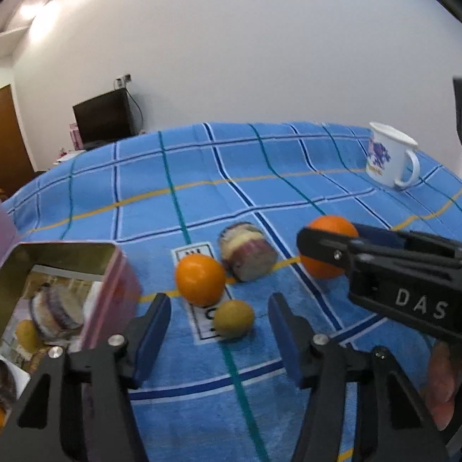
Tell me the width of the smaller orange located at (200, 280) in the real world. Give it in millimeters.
Roughly 37 mm.
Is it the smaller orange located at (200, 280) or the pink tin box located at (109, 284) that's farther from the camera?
The smaller orange.
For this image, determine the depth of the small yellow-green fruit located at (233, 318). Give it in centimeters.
Roughly 12.9 cm.
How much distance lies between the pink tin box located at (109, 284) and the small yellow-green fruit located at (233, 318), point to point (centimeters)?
Roughly 8.0 cm.
